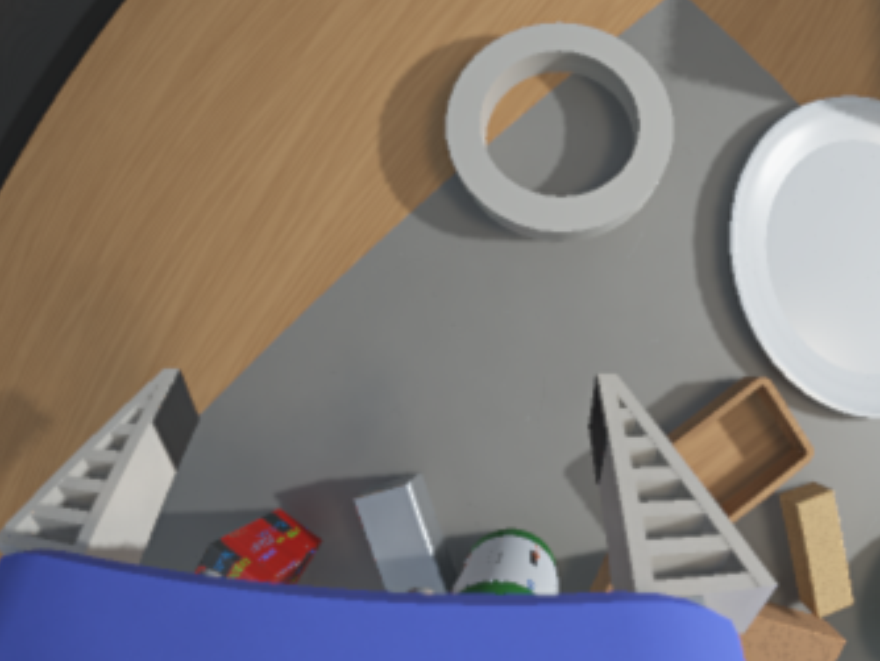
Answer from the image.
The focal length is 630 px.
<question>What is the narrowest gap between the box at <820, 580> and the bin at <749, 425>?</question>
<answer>0.5 inches.</answer>
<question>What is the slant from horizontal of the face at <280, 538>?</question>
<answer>90 degrees.</answer>
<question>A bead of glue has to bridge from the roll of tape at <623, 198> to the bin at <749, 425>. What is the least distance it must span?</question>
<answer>3.8 inches.</answer>
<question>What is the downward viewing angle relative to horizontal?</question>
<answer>80 degrees.</answer>
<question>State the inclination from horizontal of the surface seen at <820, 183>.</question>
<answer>0 degrees.</answer>
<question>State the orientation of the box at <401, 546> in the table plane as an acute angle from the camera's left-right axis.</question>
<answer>72 degrees.</answer>
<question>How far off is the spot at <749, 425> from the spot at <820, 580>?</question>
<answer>3.4 inches.</answer>
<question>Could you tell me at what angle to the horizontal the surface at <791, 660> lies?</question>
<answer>0 degrees.</answer>
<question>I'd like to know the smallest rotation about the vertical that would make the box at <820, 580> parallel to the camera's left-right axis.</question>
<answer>74 degrees.</answer>
